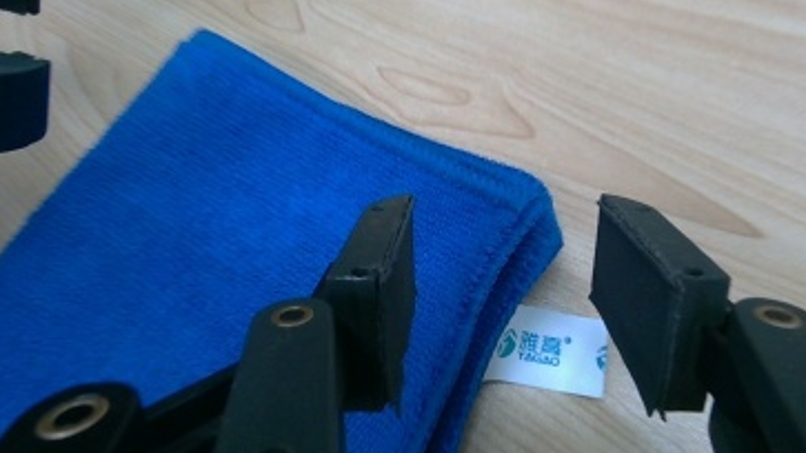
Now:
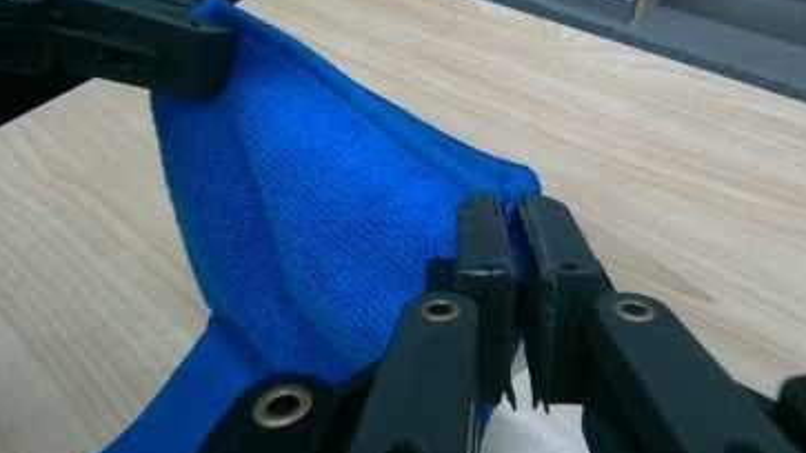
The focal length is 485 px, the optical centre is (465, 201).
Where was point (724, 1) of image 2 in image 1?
out of view
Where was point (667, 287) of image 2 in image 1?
[683, 219]
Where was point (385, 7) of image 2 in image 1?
out of view
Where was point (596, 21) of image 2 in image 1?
out of view
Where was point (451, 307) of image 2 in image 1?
on the gripper
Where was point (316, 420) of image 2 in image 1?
on the gripper
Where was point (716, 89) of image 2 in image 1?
out of view
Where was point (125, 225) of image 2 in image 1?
out of view
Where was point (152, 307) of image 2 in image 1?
out of view
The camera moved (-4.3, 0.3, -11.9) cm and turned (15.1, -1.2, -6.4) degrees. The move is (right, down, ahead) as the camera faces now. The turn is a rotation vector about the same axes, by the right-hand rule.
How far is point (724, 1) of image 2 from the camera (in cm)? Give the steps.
Match in image 1: out of view, so can't triangulate
Estimated depth ≈ 148.2 cm
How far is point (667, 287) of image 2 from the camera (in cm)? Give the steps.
Match in image 1: (683, 219)
Lens distortion: small
Corrected for the turn = (683, 219) rotated by (-15.1, 1.2, 6.4) degrees = (696, 379)
Disparity in y = 379 - 287 = 92 px
Pixels from centre = 379 - 201 = 178 px
Depth = (focal length * move down - pixels from centre * move ahead) / disparity = (485 * 0.3 - 178 * (-11.9)) / 92 = (145.5 - (-2118.2)) / 92 = 2263.7 / 92 = 24.6 cm
